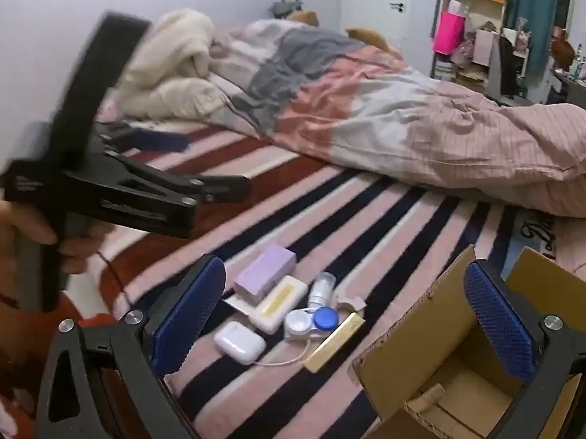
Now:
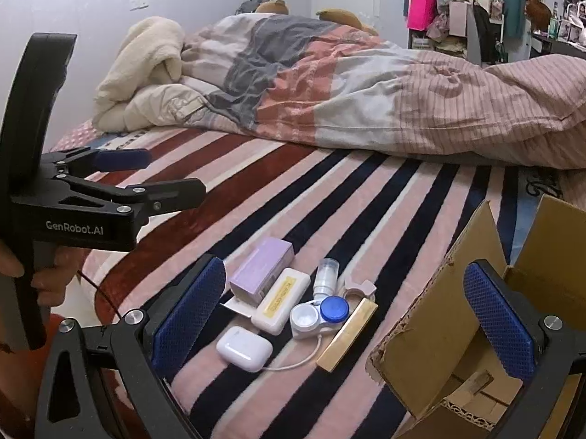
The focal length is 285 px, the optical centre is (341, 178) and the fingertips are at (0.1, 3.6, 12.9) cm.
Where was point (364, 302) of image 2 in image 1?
[353, 316]
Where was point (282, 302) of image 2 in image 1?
[280, 306]
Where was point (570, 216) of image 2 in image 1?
[544, 267]
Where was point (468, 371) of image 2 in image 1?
[429, 387]
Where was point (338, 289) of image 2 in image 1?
[332, 301]
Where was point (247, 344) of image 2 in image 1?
[243, 339]
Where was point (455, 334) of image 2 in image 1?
[427, 355]
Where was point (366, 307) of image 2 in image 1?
[354, 320]
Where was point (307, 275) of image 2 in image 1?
[305, 284]
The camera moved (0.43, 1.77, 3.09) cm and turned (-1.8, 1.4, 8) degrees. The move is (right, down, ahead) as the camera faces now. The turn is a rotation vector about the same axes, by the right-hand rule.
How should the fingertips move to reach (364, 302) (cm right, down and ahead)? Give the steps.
Same point in image 1: (353, 316)
Lens distortion: too large to triangulate
Depth by eye ≈ 27.2 cm
Right of the camera ≈ 2.4 cm
Down from the camera ≈ 12.8 cm
Offset = (right, down, depth) − fingertips = (2.4, 12.8, 27.2) − (0.1, 3.6, 12.9) = (2.3, 9.2, 14.3) cm
Between the fingers? no
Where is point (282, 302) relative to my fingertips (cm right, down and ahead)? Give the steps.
Same point in image 1: (280, 306)
Lens distortion: too large to triangulate
Depth by eye ≈ 28.0 cm
Right of the camera ≈ -6.3 cm
Down from the camera ≈ 13.4 cm
Offset = (right, down, depth) − fingertips = (-6.3, 13.4, 28.0) − (0.1, 3.6, 12.9) = (-6.4, 9.8, 15.1) cm
Between the fingers? no
